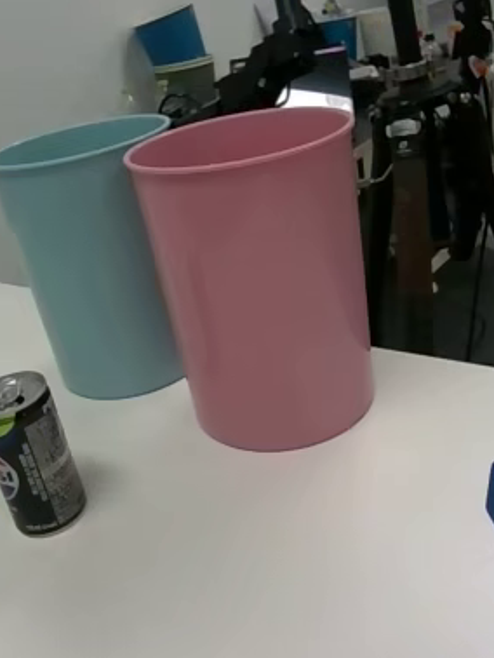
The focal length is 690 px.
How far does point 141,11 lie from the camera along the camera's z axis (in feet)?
6.893

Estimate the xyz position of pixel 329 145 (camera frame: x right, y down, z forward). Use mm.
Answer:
(52, -115, 424)

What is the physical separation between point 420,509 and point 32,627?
0.809 ft

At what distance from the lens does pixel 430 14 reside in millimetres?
3229

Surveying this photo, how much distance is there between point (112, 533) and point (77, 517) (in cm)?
3.5

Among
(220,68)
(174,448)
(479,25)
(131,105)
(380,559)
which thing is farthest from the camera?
(220,68)

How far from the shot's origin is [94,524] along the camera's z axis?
0.479m

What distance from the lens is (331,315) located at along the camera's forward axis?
47.7cm

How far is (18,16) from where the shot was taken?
1.754 m

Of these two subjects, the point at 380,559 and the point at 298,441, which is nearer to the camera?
the point at 380,559

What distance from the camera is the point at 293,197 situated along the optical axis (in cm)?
42.3

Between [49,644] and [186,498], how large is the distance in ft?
0.432

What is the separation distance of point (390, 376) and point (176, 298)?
0.202 m

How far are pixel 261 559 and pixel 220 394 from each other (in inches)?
5.07

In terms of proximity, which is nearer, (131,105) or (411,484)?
(411,484)

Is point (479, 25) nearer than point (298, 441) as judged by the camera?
No

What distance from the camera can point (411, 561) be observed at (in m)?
0.404

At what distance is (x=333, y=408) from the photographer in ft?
1.663

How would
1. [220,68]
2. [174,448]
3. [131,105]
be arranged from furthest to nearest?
[220,68] → [131,105] → [174,448]

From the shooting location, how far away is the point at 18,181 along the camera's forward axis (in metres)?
0.528

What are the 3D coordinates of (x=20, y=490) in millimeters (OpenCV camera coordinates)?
(-151, 107, 457)

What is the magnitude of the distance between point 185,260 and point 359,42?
2722mm

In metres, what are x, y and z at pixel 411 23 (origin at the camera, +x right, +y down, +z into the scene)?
(0.214, -0.397, 0.870)
